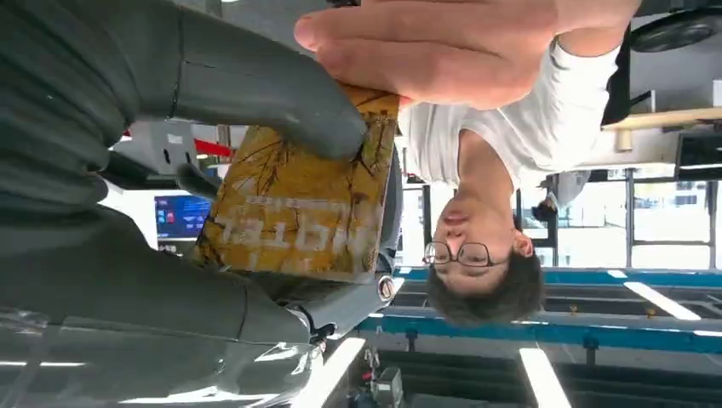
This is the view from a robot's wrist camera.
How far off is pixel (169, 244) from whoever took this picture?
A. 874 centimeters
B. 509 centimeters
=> A
